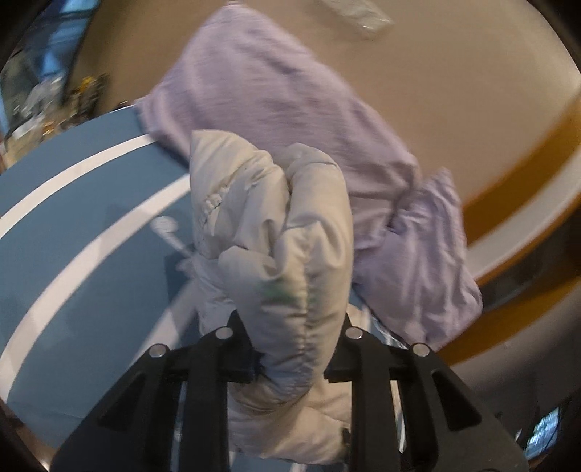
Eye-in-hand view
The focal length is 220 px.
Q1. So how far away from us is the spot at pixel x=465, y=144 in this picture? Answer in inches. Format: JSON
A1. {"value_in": 16.4}

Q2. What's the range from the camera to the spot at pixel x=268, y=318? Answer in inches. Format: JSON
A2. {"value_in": 2.8}

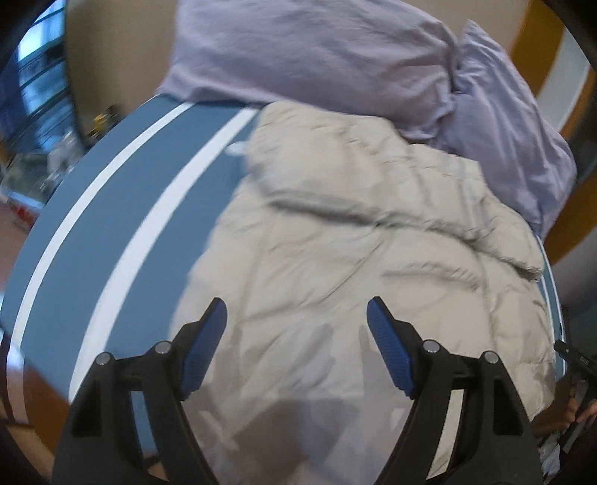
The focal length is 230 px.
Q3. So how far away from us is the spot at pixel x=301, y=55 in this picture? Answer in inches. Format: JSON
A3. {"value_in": 12.0}

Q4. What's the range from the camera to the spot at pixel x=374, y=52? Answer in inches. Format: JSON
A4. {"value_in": 11.2}

